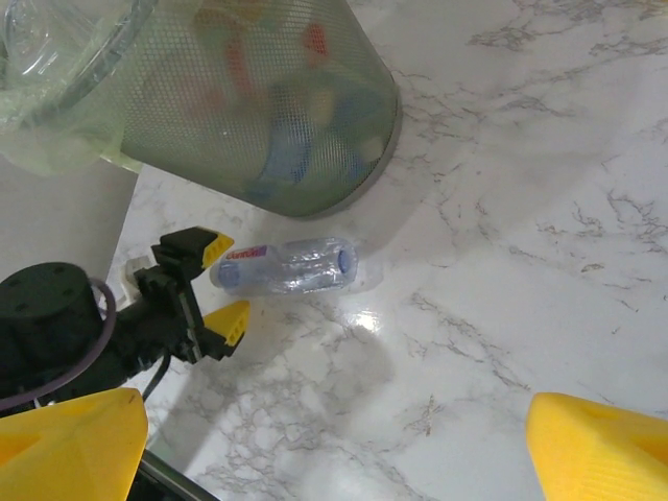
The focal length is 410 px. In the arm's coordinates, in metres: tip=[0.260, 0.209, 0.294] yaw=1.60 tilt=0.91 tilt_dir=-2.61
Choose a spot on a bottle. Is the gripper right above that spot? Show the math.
Bottle: at (287, 266)
Going straight down, the gripper lands at: (528, 400)
Gap right in the image: about -0.205 m
Gap up in the image: about 0.130 m
Image right, in the arm's axes = (cos(yaw), sin(yaw)) = (cos(1.60), sin(1.60)) = (-0.029, 1.000)
Image up, in the arm's axes = (-sin(yaw), cos(yaw)) = (-1.000, -0.029)
Move = gap right * image right + gap up * image up = -0.205 * (-0.029, 1.000) + 0.130 * (-1.000, -0.029) = (-0.124, -0.209) m
New position = tip + move = (0.260, 0.209) + (-0.124, -0.209) = (0.136, 0.000) m
Distance to move = sqrt((-0.124)^2 + (-0.209)^2) = 0.243 m
Lined up (within 0.02 m)? 0.243 >= 0.02, so no
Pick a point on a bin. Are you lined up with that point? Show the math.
Bin: at (262, 104)
Going straight down, the gripper lands at: (528, 400)
Gap right in the image: about -0.121 m
Gap up in the image: about 0.201 m
Image right, in the arm's axes = (cos(yaw), sin(yaw)) = (cos(1.60), sin(1.60)) = (-0.029, 1.000)
Image up, in the arm's axes = (-sin(yaw), cos(yaw)) = (-1.000, -0.029)
Move = gap right * image right + gap up * image up = -0.121 * (-0.029, 1.000) + 0.201 * (-1.000, -0.029) = (-0.197, -0.127) m
New position = tip + move = (0.260, 0.209) + (-0.197, -0.127) = (0.063, 0.082) m
Distance to move = sqrt((-0.197)^2 + (-0.127)^2) = 0.234 m
Lined up (within 0.02 m)? 0.234 >= 0.02, so no
